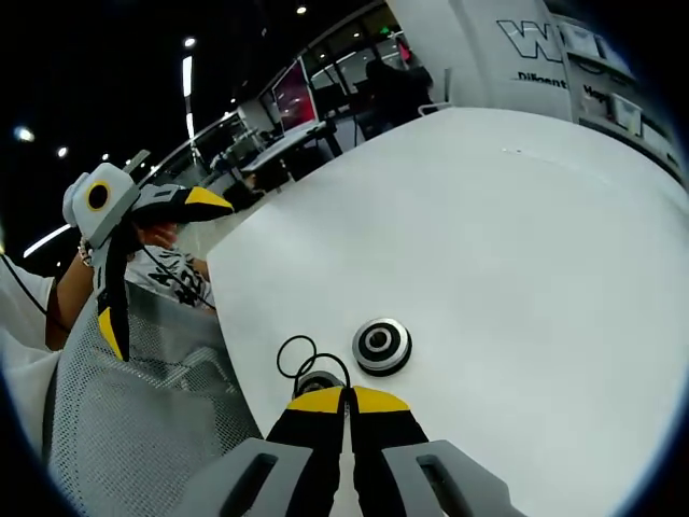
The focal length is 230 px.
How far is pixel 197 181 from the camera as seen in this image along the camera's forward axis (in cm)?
375.7

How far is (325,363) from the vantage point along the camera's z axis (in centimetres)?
18.0

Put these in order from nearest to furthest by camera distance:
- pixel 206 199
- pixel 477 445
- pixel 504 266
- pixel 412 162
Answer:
pixel 477 445, pixel 206 199, pixel 504 266, pixel 412 162

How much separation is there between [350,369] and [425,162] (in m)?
0.396

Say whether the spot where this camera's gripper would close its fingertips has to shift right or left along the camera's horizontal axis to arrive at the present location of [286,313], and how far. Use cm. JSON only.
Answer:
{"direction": "left", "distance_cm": 7.0}

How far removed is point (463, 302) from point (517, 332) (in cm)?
5.4

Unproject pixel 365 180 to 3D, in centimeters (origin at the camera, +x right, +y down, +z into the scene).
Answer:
(3.5, -18.1, 41.2)

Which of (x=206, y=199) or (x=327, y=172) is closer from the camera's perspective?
(x=206, y=199)

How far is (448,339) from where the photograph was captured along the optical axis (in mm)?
155

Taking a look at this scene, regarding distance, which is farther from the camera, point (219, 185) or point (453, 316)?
point (219, 185)

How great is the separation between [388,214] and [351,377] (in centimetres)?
21.6

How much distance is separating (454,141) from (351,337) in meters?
0.507

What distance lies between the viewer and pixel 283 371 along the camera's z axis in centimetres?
18.9

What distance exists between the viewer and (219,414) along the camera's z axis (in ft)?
0.575

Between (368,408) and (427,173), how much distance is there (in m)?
0.373

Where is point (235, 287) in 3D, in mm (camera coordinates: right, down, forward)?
(-174, 20, 323)

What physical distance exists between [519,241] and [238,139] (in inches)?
154.39

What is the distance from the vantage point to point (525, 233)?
18.8 centimetres

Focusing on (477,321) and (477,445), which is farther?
(477,321)

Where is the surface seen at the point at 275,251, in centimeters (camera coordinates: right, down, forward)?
(-11.5, -3.6, 34.7)

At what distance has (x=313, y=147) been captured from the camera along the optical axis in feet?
7.059

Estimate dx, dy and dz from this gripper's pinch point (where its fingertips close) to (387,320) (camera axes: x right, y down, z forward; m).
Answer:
(0.026, -0.027, 0.041)

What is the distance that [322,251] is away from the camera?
29.5 centimetres

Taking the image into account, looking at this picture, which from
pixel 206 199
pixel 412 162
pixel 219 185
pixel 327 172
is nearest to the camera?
pixel 206 199

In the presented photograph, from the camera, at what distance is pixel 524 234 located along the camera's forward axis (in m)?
0.187

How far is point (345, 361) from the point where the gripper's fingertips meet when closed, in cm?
5.1

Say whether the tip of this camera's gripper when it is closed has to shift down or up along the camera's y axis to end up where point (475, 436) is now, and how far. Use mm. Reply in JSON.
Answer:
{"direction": "down", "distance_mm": 40}
